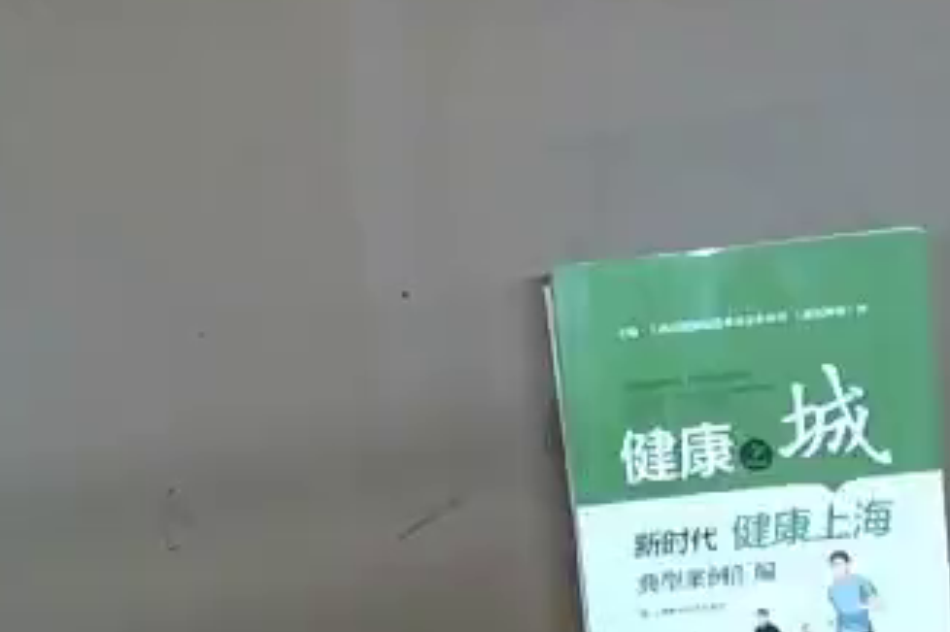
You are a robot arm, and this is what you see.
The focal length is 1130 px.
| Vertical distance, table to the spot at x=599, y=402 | 4.2cm. |
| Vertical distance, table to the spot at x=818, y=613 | 4.0cm. |
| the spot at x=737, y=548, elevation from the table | 4.1cm. |
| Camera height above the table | 56.4cm. |
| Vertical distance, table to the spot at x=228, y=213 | 0.0cm. |
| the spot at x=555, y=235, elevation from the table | 0.0cm. |
